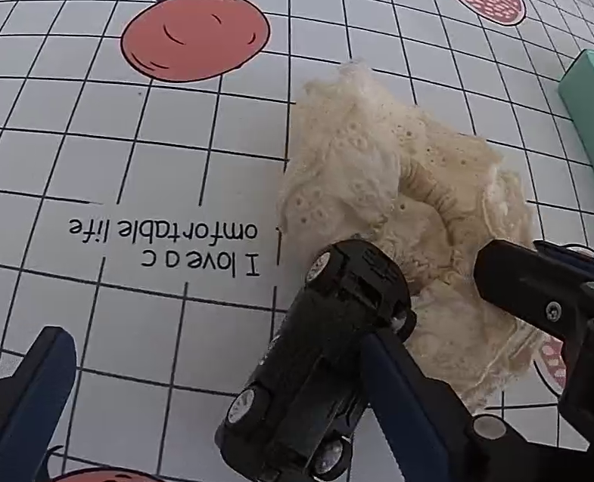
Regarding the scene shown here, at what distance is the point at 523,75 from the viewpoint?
228mm

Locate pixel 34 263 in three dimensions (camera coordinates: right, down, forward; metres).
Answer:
(-0.089, 0.009, 0.140)

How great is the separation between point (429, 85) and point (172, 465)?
0.192m

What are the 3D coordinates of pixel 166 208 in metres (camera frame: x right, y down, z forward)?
(-0.046, -0.011, 0.158)

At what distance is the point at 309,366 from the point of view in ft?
0.364

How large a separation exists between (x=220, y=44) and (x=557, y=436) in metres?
0.220

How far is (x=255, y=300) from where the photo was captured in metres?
0.151

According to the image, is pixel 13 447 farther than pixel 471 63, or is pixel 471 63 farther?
pixel 471 63

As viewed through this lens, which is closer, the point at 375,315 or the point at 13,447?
the point at 13,447

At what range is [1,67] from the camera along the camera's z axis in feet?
0.559

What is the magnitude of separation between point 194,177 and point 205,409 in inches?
3.23

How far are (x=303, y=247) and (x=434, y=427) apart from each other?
70mm

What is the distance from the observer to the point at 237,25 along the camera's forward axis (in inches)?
7.97

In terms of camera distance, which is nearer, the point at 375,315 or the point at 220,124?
the point at 375,315

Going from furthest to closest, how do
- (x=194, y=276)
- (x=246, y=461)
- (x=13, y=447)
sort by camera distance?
(x=194, y=276)
(x=246, y=461)
(x=13, y=447)

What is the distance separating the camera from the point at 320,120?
5.35 inches

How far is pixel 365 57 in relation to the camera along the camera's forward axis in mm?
207

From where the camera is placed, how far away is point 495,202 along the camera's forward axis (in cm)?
13.7

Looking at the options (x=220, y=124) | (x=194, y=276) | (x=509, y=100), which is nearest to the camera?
(x=194, y=276)

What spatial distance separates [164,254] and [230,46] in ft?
0.342

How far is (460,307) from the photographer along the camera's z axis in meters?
0.133

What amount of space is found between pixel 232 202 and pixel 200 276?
30 mm

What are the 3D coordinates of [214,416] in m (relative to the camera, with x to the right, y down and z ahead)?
(-0.024, 0.054, 0.134)
